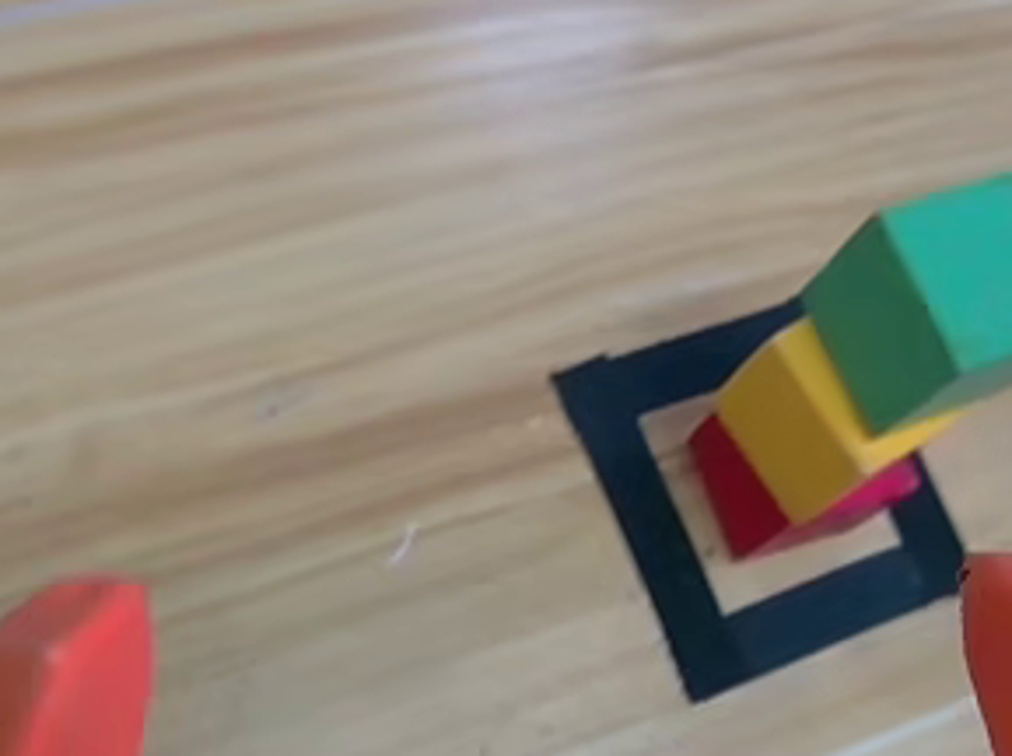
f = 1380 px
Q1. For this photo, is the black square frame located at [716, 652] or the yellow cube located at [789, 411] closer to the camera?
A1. The yellow cube.

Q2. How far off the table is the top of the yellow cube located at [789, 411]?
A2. 8.0 centimeters.

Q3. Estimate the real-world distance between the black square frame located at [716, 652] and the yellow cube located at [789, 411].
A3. 8.2 centimeters.

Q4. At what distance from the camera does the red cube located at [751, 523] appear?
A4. 38.3 centimeters.

